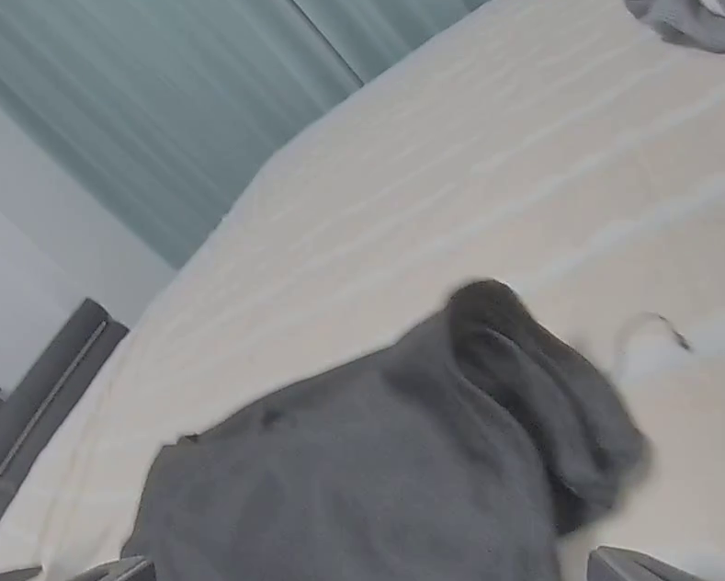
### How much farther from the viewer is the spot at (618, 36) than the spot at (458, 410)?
about 18.3 centimetres

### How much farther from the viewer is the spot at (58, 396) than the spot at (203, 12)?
about 46.7 centimetres

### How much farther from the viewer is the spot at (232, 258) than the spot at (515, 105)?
about 34.5 centimetres

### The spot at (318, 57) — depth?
about 152.4 centimetres

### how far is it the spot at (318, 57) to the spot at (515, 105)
about 131.1 centimetres

